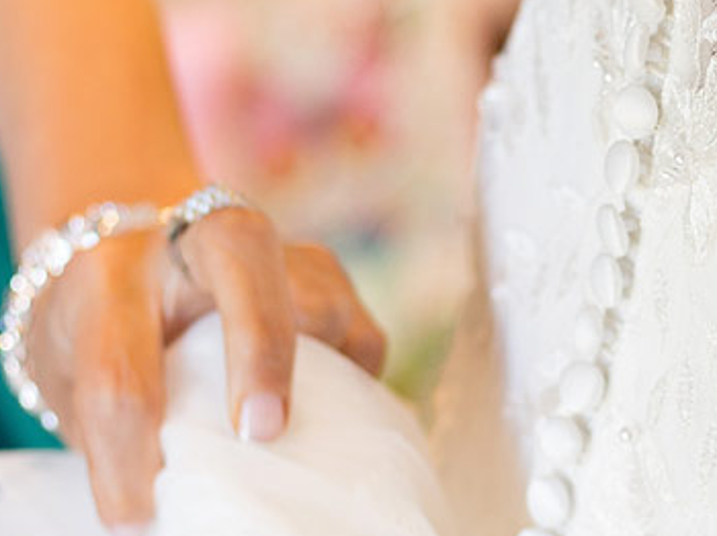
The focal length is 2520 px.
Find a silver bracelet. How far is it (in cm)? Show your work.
Position in the image: (39, 277)
Edge pixels: (5, 379), (103, 203)
Size in pixels = sqrt((103 - 5)^2 + (379 - 203)^2) = 201 px
Physical size: about 5.7 cm
Distance = focal length * physical size / size in pixels = 2520 * 5.7 / 201 = 71.5 cm
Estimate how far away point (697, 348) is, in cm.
51.6
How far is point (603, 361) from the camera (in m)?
0.549
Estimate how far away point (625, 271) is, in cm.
53.9
